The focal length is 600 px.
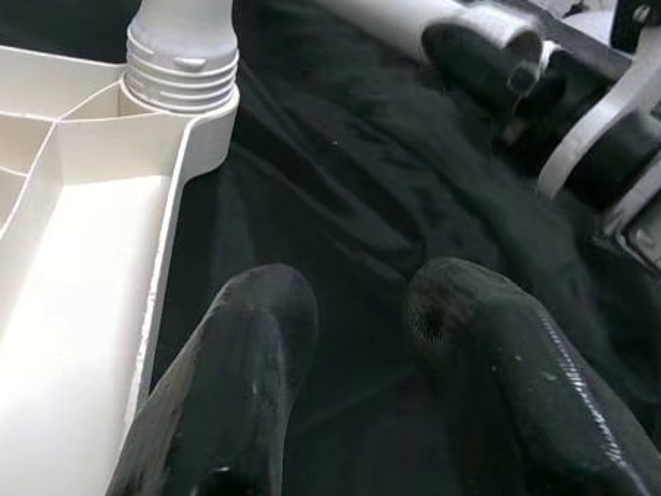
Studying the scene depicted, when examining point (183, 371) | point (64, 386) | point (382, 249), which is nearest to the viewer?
point (183, 371)

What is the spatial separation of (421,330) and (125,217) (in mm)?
192

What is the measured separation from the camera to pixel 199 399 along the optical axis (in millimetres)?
62

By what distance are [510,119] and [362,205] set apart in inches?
3.20

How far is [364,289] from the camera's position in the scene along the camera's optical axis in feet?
0.912

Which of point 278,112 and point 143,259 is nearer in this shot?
point 143,259

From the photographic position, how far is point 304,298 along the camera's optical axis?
0.306ft

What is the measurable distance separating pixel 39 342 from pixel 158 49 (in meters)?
0.129

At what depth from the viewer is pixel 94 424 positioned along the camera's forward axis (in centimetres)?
18.8

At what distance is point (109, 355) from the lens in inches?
8.13

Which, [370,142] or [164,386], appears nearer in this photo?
[164,386]

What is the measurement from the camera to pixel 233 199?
0.951 feet

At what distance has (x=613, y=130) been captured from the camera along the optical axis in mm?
255

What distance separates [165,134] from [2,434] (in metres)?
0.141

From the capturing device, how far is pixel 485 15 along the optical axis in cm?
27.9

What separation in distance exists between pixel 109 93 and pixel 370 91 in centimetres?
17.4

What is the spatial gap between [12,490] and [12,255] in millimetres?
79

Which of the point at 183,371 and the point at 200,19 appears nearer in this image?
the point at 183,371

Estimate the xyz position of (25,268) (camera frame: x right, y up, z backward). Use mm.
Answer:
(-113, -8, -218)

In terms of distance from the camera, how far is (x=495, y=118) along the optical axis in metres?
0.283

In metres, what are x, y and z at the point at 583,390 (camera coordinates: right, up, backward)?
(0.026, -0.015, -0.063)

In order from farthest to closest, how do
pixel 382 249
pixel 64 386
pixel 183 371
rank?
1. pixel 382 249
2. pixel 64 386
3. pixel 183 371

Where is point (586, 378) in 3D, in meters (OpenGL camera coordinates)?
(0.028, -0.014, -0.066)
